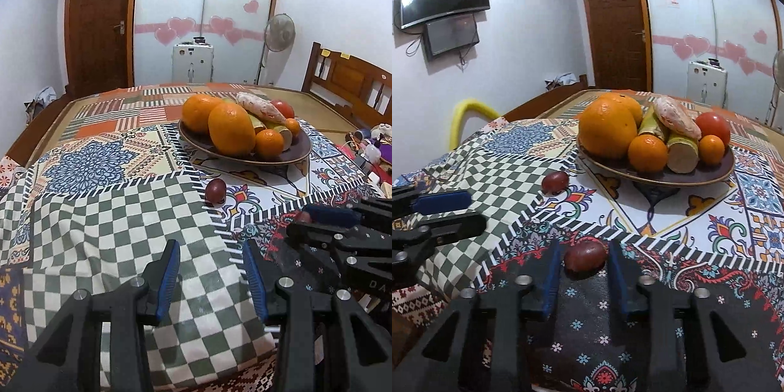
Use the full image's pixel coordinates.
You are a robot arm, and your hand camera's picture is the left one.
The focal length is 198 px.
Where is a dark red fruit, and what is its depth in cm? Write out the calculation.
Location: (215, 189)
Opposite edges: (215, 178), (215, 205)
Span in the image = 205 − 178 = 27 px
Actual span ≈ 2.7 cm
Distance from the camera = focal length × actual span ÷ span in the image = 198 × 2.7 ÷ 27 = 19.8 cm
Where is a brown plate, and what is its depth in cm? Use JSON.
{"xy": [302, 147], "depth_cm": 25.7}
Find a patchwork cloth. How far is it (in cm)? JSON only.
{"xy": [100, 168], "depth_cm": 22.2}
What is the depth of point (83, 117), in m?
0.749
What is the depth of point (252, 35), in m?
1.639
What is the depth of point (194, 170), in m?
0.229
